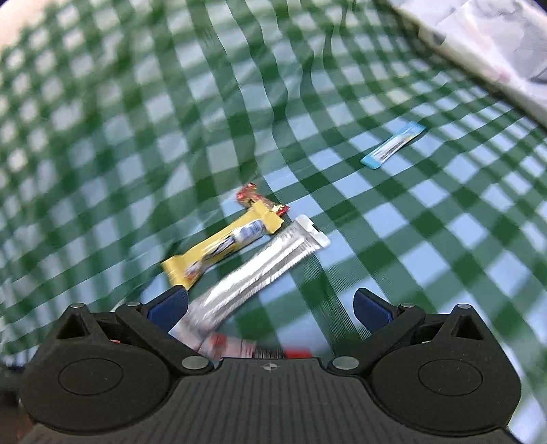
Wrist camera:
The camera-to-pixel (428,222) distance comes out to 19.7 cm.
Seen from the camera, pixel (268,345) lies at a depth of 17.7 cm.
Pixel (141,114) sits 25.6 cm from the camera.
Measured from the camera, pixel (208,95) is 26.8 cm away.
